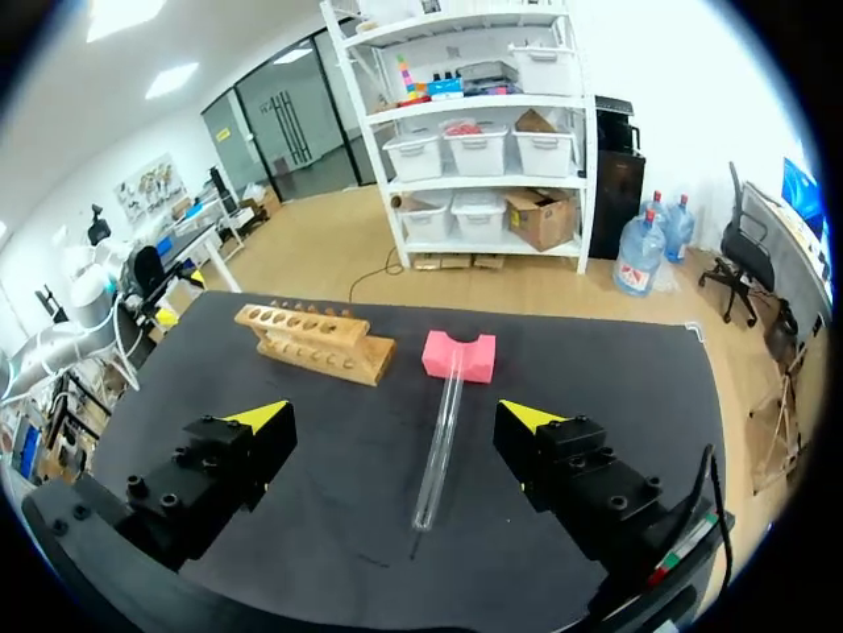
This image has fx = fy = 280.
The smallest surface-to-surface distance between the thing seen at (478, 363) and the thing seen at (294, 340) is 5.5 cm.
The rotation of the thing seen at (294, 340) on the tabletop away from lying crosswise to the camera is 17 degrees.
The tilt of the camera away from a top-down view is 46 degrees.
